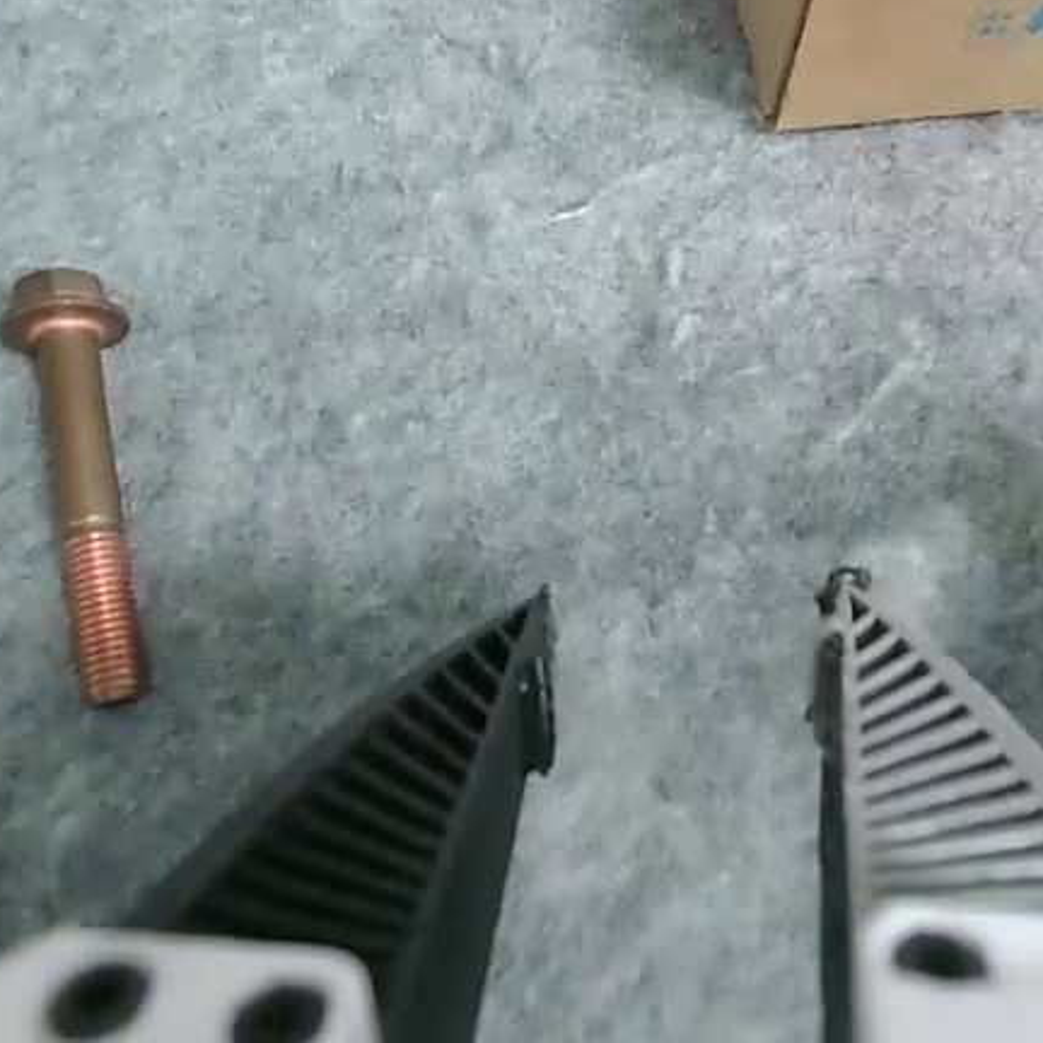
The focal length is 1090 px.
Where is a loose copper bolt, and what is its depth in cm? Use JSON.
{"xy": [73, 491], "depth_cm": 17.8}
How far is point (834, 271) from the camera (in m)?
0.21
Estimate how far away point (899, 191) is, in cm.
21.9
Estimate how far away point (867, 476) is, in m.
0.19
